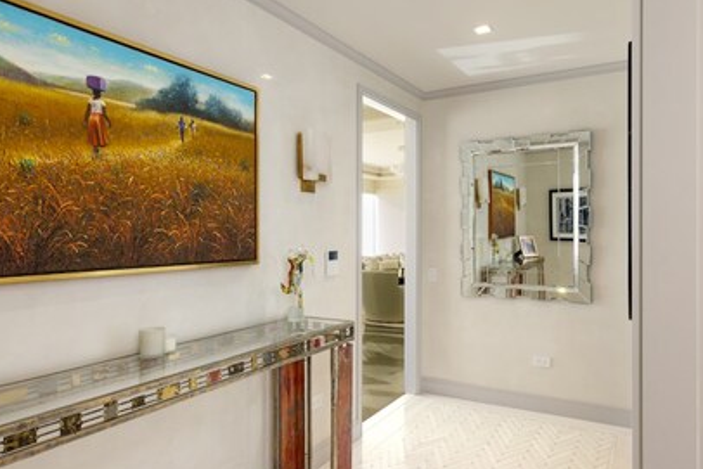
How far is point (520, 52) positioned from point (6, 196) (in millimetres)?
2964

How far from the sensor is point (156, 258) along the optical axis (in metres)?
1.96

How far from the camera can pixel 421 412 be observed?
12.0ft

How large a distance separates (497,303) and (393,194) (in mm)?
7189

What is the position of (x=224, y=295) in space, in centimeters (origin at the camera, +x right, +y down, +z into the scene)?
(-59, 29, 229)

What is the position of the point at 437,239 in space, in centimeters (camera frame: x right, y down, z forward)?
(77, 5, 410)

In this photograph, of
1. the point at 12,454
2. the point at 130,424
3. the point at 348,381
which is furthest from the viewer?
the point at 348,381

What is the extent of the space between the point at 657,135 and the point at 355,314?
2.46 meters

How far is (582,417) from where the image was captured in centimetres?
338

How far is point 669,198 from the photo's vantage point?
1.00 meters

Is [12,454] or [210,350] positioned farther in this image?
[210,350]

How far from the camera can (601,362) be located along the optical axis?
10.9 ft

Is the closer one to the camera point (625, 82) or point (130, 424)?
point (130, 424)

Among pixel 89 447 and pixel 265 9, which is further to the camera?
pixel 265 9

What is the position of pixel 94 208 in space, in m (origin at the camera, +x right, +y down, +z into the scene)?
(-0.90, -0.09, 1.76)

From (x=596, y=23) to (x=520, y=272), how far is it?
1834 mm

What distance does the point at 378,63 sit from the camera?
3.45 m

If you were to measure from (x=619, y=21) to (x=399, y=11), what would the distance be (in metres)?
1.27

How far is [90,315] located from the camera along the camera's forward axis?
1.77 metres

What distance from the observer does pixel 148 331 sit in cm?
185

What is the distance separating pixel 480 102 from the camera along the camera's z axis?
12.8ft

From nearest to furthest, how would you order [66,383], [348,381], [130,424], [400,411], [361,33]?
[66,383] < [130,424] < [348,381] < [361,33] < [400,411]

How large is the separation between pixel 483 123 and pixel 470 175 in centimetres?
44
